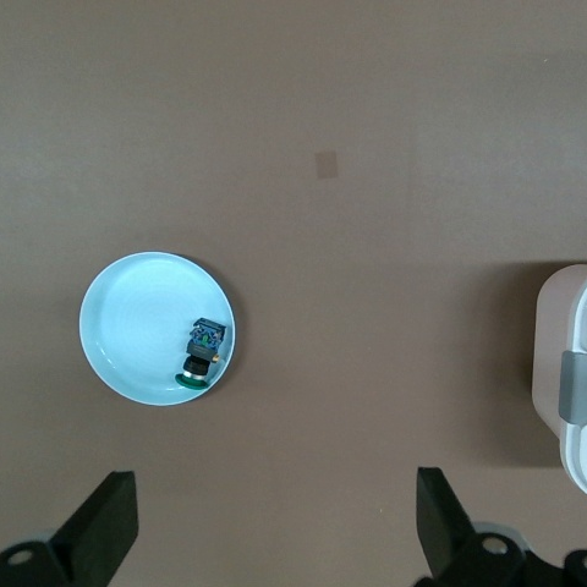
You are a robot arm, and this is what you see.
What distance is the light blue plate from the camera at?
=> About 0.566 metres.
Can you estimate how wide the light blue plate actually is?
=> About 0.183 metres.
